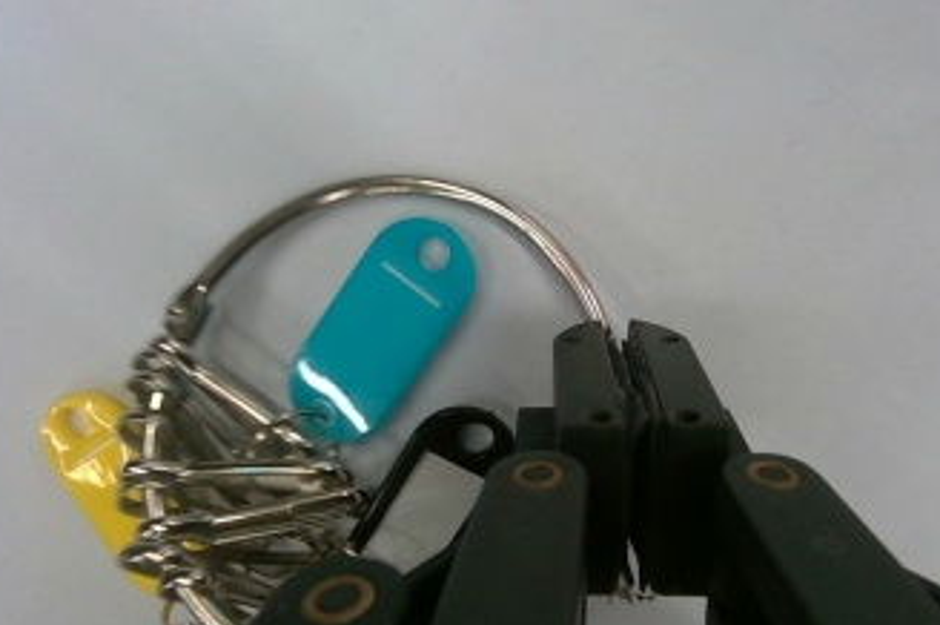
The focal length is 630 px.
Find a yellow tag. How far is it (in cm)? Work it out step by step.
Pixel: (87, 454)
Opposite edges: (76, 392), (106, 544)
Apparent size = sqrt((106 - 76)^2 + (544 - 392)^2) = 155 px
Actual size: about 3.1 cm
Distance = focal length * actual size / apparent size = 630 * 3.1 / 155 = 12.6 cm
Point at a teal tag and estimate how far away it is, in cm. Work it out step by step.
Pixel: (385, 331)
Opposite edges: (316, 429), (451, 227)
Apparent size = sqrt((451 - 316)^2 + (429 - 227)^2) = 243 px
Actual size: about 4.6 cm
Distance = focal length * actual size / apparent size = 630 * 4.6 / 243 = 11.9 cm
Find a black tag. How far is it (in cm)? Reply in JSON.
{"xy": [437, 460], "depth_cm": 9.6}
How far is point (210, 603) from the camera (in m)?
0.10
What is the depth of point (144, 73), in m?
0.12
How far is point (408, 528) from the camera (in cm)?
9.7
